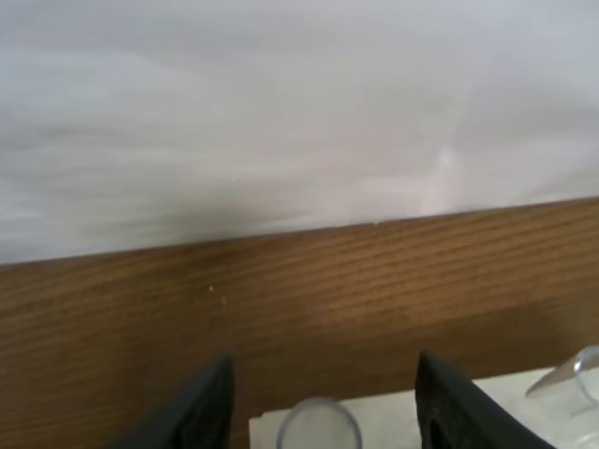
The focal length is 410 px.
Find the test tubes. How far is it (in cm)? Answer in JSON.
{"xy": [320, 428], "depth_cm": 19.8}
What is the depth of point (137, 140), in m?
0.210
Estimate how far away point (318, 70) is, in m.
0.198
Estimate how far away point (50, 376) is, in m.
0.212
